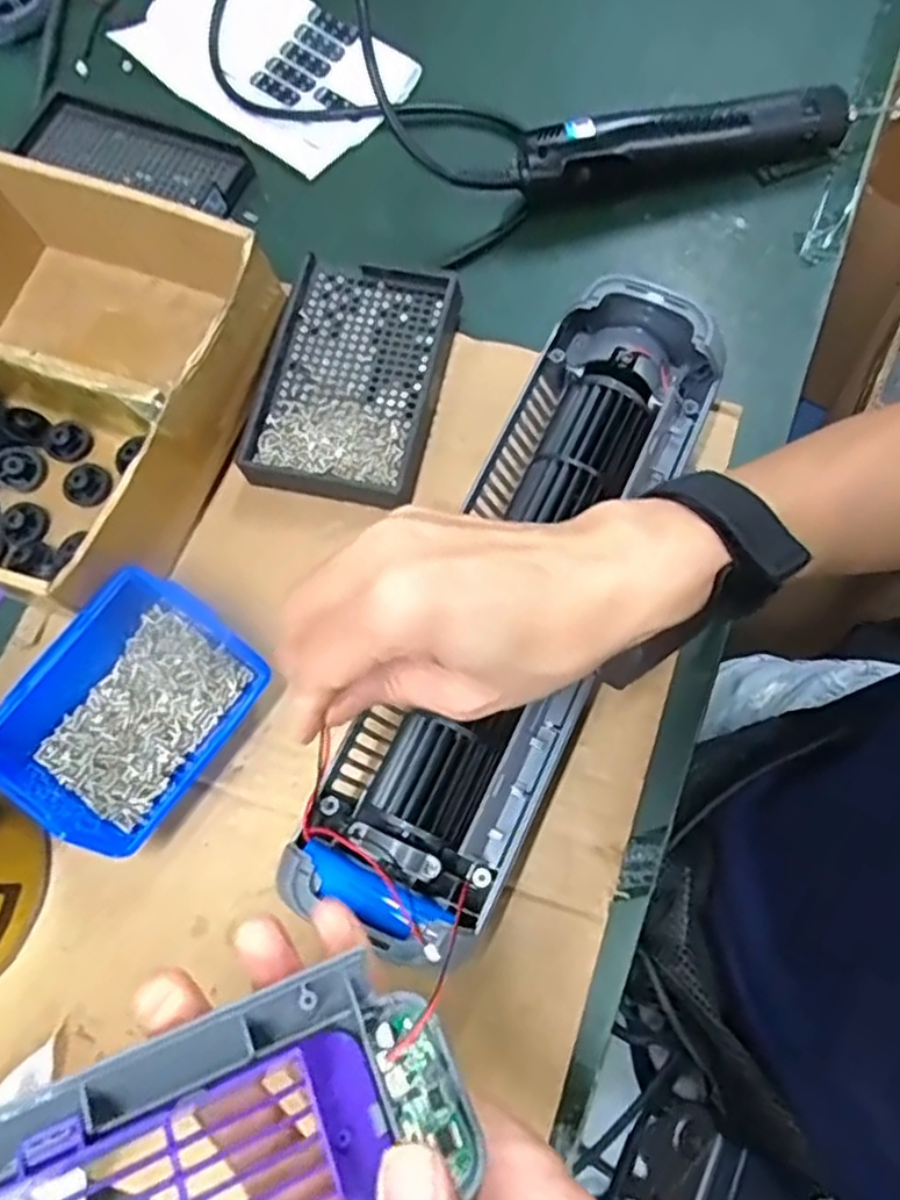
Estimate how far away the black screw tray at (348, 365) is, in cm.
43.9
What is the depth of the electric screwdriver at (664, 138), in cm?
47.8
